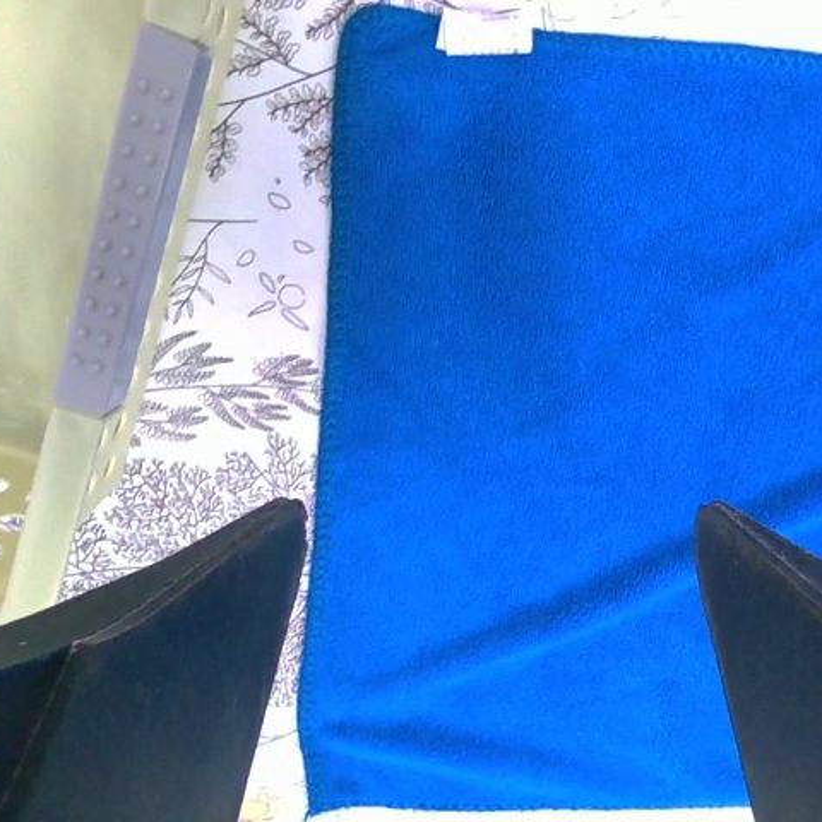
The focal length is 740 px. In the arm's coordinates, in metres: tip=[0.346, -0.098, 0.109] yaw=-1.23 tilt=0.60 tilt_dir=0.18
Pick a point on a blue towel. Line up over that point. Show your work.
Blue towel: at (819, 290)
Spot straight below the gripper: (470, 390)
Gap right in the image ~ 0.119 m
Gap up in the image ~ 0.032 m
Image right, in the arm's axes = (cos(yaw), sin(yaw)) = (cos(-1.23), sin(-1.23)) = (0.334, -0.942)
Image up, in the arm's axes = (-sin(yaw), cos(yaw)) = (0.942, 0.334)
Move = gap right * image right + gap up * image up = 0.119 * (0.334, -0.942) + 0.032 * (0.942, 0.334) = (0.070, -0.101) m
Goal = tip + move = (0.346, -0.098) + (0.070, -0.101) = (0.416, -0.199) m
Length of the move = sqrt(0.070**2 + (-0.101)**2) = 0.123 m
Lined up already (within 0.02 m)? 0.123 >= 0.02, so no
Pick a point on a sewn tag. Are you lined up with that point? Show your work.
Sewn tag: at (480, 35)
Spot straight below the gripper: (470, 390)
Gap right in the image ~ 0.004 m
Gap up in the image ~ 0.109 m
Image right, in the arm's axes = (cos(yaw), sin(yaw)) = (cos(-1.23), sin(-1.23)) = (0.334, -0.942)
Image up, in the arm's axes = (-sin(yaw), cos(yaw)) = (0.942, 0.334)
Move = gap right * image right + gap up * image up = 0.004 * (0.334, -0.942) + 0.109 * (0.942, 0.334) = (0.104, 0.033) m
Goal = tip + move = (0.346, -0.098) + (0.104, 0.033) = (0.450, -0.065) m
Length of the move = sqrt(0.104**2 + 0.033**2) = 0.109 m
Lined up (within 0.02 m)? 0.109 >= 0.02, so no
